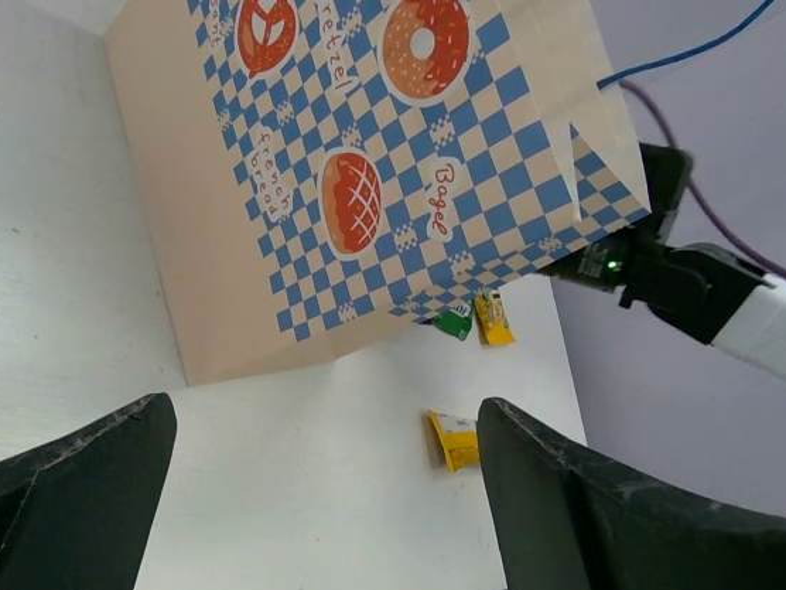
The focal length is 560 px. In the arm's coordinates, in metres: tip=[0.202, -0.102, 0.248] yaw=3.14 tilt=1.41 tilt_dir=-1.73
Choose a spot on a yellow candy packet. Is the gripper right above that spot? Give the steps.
Yellow candy packet: pixel (455, 432)
Where the gripper would land: (31, 511)
Offset right in the image ≈ 0.366 m
Offset up in the image ≈ 0.120 m
Image right, in the arm's axes = (cos(yaw), sin(yaw)) = (cos(3.14), sin(3.14)) = (-1.000, 0.002)
Image up, in the arm's axes = (-sin(yaw), cos(yaw)) = (-0.002, -1.000)
Move = offset right · image right + offset up · image up = 0.366 · (-1.000, 0.002) + 0.120 · (-0.002, -1.000) = (-0.366, -0.119) m
Goal = tip + move = (0.202, -0.102) + (-0.366, -0.119) = (-0.164, -0.221) m
Distance to move = √((-0.366)² + (-0.119)²) = 0.385 m
Lined up (within 0.02 m)? 0.385 ≥ 0.02, so no
